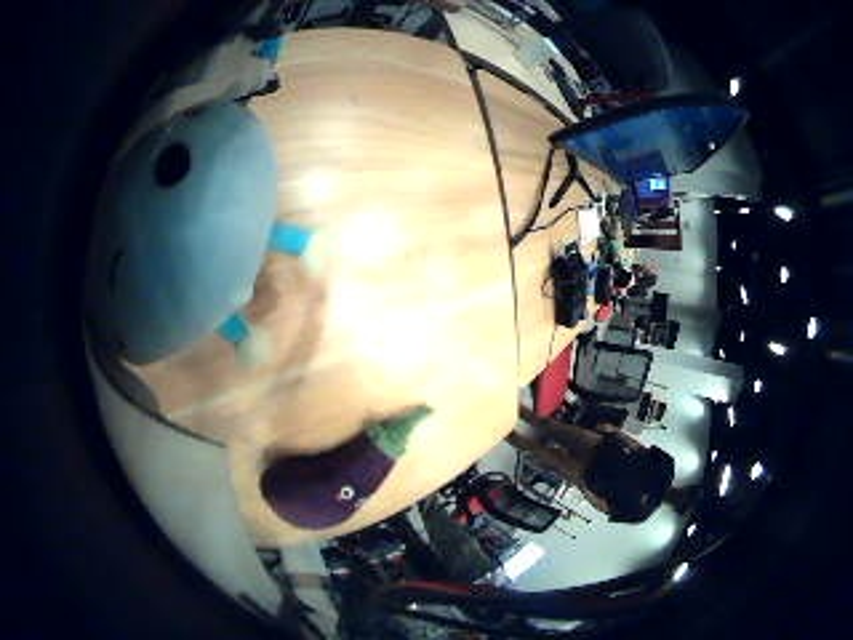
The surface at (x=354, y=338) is 0 millimeters above the table.
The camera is 190 millimeters above the table.
